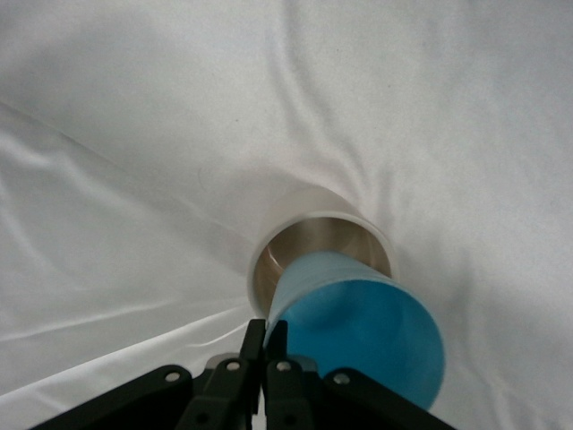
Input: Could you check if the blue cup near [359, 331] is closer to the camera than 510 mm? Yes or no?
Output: Yes
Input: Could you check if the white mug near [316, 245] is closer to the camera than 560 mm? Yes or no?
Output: Yes
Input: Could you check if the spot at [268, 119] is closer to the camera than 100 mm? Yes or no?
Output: No
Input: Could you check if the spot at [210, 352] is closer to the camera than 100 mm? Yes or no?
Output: No
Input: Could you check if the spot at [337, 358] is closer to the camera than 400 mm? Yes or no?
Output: Yes
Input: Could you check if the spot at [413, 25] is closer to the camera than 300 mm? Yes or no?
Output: Yes
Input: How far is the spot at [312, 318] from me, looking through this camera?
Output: About 227 mm
